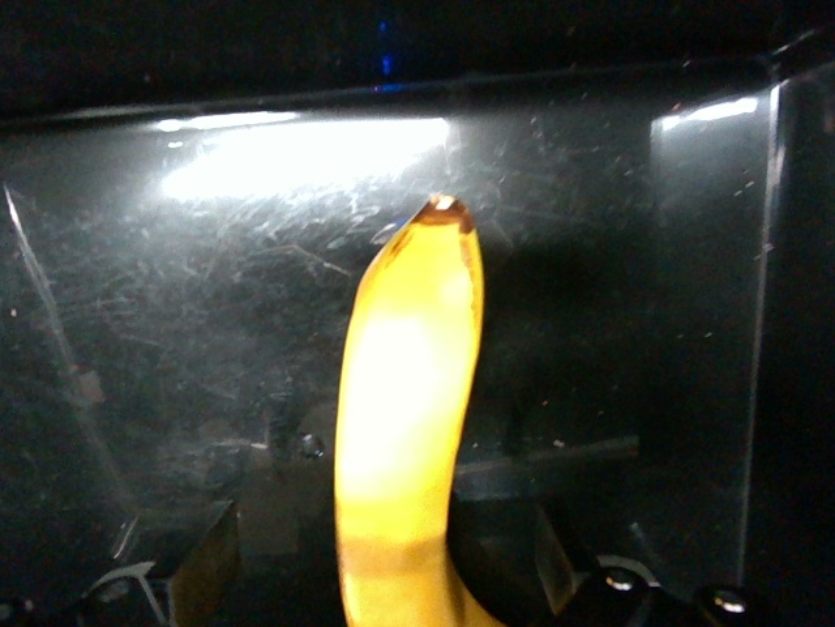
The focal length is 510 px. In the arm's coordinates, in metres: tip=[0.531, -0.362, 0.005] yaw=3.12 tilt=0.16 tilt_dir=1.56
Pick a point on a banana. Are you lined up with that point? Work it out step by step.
Banana: at (405, 433)
Where the gripper would land: (389, 510)
Offset right in the image ≈ 0.007 m
Offset up in the image ≈ 0.039 m
Image right, in the arm's axes = (cos(yaw), sin(yaw)) = (cos(3.12), sin(3.12)) = (-1.000, 0.022)
Image up, in the arm's axes = (-sin(yaw), cos(yaw)) = (-0.022, -1.000)
Move = offset right · image right + offset up · image up = 0.007 · (-1.000, 0.022) + 0.039 · (-0.022, -1.000) = (-0.008, -0.039) m
Target = tip + move = (0.531, -0.362) + (-0.008, -0.039) = (0.523, -0.401) m
Length of the move = √((-0.008)² + (-0.039)²) = 0.040 m
Lined up (within 0.02 m)? 0.040 ≥ 0.02, so no
